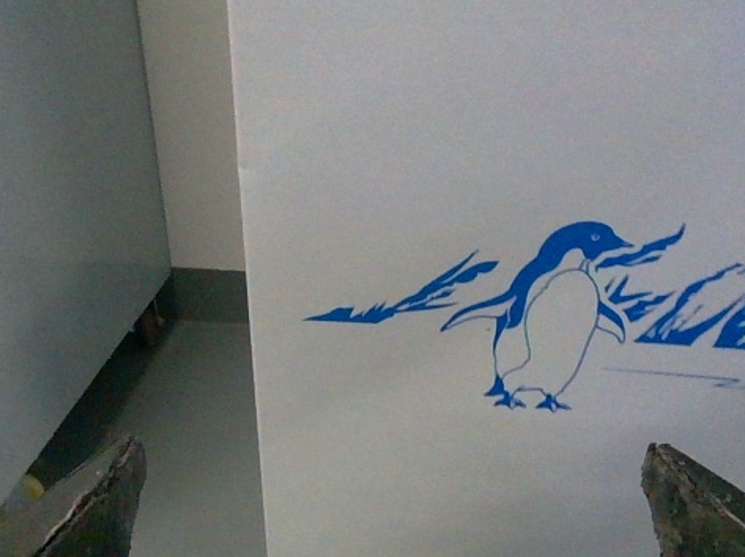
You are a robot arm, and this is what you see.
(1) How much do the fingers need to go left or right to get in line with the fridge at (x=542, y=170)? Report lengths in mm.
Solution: 94 millimetres right, roughly.
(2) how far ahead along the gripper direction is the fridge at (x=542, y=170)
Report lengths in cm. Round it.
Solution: About 23 centimetres along the axis.
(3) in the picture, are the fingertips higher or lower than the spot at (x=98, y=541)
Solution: The fingertips are higher in the picture.
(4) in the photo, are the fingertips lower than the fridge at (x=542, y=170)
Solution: Yes.
